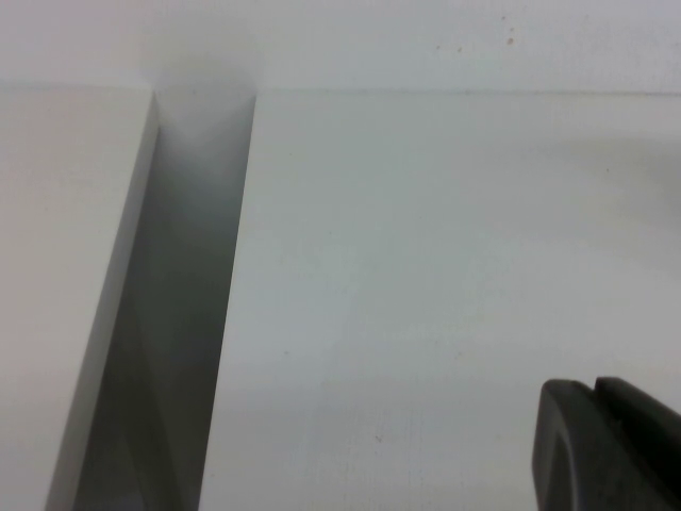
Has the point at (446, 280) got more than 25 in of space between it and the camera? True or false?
false
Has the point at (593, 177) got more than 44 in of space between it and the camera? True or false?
false
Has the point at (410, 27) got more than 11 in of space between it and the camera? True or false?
true
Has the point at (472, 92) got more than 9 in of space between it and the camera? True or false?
true
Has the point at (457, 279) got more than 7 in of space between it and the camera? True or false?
true
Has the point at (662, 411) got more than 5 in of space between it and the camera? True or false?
false
